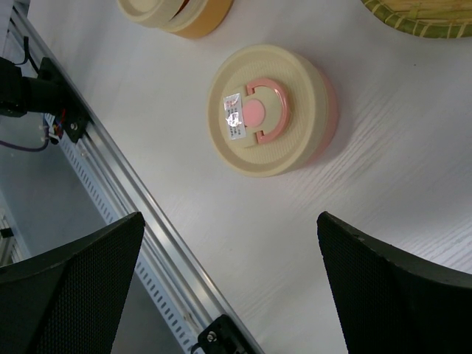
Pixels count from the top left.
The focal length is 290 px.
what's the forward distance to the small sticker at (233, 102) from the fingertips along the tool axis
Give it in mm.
Something like 144mm.

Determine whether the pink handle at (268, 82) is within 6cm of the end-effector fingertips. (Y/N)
N

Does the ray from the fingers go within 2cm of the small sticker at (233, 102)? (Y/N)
N

